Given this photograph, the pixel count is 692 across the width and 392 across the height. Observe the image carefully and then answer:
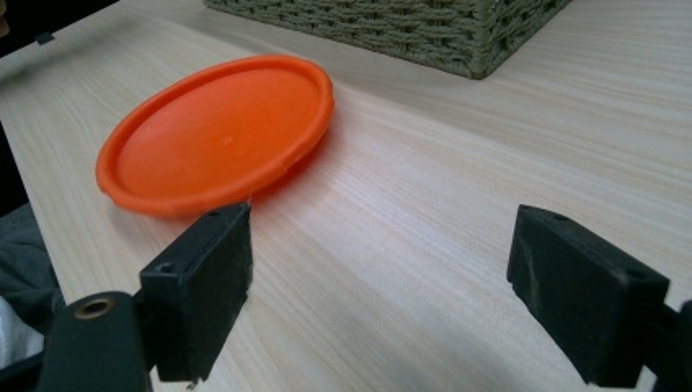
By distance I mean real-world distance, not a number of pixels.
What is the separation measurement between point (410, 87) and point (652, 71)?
129mm

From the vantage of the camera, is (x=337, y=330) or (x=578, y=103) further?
(x=578, y=103)

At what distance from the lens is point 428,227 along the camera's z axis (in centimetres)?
16.0

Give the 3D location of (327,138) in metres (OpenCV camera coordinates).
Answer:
(-0.011, -0.036, 0.216)

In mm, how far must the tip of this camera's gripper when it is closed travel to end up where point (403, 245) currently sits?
50

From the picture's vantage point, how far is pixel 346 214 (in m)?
0.18

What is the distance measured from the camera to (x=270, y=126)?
22.6 cm

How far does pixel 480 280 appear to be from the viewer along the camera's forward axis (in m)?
0.14

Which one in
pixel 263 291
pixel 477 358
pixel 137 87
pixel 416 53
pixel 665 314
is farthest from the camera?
pixel 137 87

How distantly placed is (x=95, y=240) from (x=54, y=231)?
0.04m

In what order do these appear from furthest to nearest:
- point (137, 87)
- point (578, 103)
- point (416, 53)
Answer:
point (137, 87) > point (416, 53) > point (578, 103)

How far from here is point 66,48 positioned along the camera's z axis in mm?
464

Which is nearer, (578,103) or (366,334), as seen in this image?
(366,334)

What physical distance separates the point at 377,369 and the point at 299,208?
89 mm

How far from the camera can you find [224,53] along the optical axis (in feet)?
1.09

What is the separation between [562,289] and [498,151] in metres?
0.12

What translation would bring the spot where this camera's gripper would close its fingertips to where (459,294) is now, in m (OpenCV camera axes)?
(0.036, 0.030, 0.025)

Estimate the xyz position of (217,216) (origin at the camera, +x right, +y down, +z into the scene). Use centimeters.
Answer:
(-3.1, 0.5, 8.7)

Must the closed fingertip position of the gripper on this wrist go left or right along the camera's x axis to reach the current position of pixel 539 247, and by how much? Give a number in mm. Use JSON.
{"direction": "right", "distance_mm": 37}

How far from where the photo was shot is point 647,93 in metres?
0.18

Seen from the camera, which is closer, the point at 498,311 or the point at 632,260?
the point at 632,260

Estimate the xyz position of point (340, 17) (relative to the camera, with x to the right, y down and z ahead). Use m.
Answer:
(-0.003, -0.139, 0.271)

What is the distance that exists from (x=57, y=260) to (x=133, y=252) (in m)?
0.05

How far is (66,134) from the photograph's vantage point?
0.30 metres

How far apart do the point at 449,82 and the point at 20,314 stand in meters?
0.39

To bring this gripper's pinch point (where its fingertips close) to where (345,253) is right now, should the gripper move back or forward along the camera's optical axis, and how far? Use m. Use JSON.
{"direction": "forward", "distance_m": 0.049}

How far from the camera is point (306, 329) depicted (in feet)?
0.47
